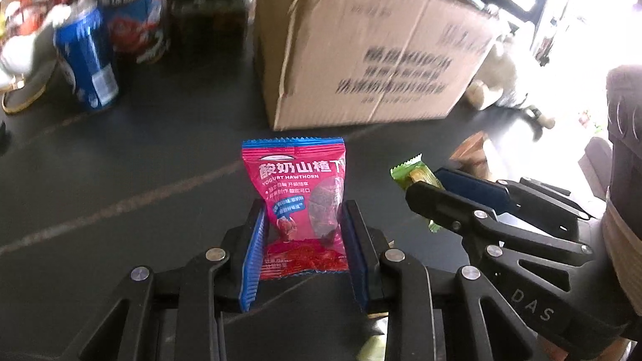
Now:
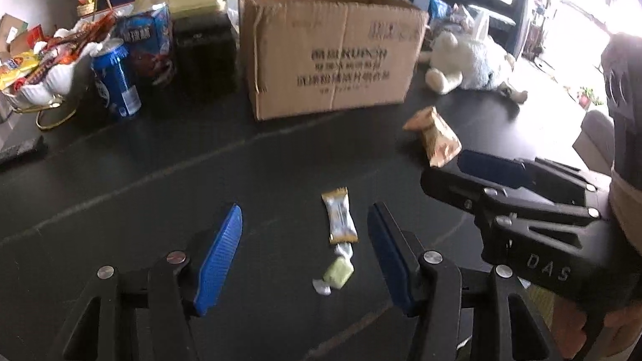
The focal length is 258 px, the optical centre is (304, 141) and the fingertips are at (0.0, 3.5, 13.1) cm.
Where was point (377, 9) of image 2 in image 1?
[457, 8]
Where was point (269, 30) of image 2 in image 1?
[315, 12]
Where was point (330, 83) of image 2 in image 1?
[378, 92]
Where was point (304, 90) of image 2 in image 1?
[343, 97]
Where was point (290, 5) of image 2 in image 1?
out of view
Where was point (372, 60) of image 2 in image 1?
[433, 69]
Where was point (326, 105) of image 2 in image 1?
[363, 118]
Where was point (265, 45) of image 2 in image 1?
[306, 33]
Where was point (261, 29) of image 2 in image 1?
[304, 9]
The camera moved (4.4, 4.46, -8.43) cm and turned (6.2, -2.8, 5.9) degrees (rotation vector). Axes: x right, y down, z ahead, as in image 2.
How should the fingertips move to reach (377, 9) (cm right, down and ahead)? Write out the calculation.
In image 1: (457, 8)
Lens distortion: too large to triangulate
Depth ~ 26.1 cm
Right of the camera ~ 8.4 cm
Down from the camera ~ -15.3 cm
Offset = (right, down, depth) - fingertips = (8.4, -15.3, 26.1) - (0.0, 3.5, 13.1) = (8.4, -18.8, 13.0) cm
Between the fingers? no
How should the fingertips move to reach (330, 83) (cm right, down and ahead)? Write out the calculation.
In image 1: (378, 92)
Lens distortion: small
Corrected for the turn = (378, 92) rotated by (-6.2, 2.8, -5.9) degrees = (386, 112)
Parallax in x = 386 - 330 = 56 px
Pixels from centre = 386 - 304 = 82 px
Depth = (focal length * move right - pixels from centre * move ahead) / parallax = (258 * 4.4 - 82 * (-8.43)) / 56 = (1135.2 - (-691.26)) / 56 = 1826.46 / 56 = 32.6 cm
Right of the camera ~ 3.4 cm
Down from the camera ~ -7.6 cm
Offset = (right, down, depth) - fingertips = (3.4, -7.6, 32.6) - (0.0, 3.5, 13.1) = (3.4, -11.1, 19.5) cm
Between the fingers? no
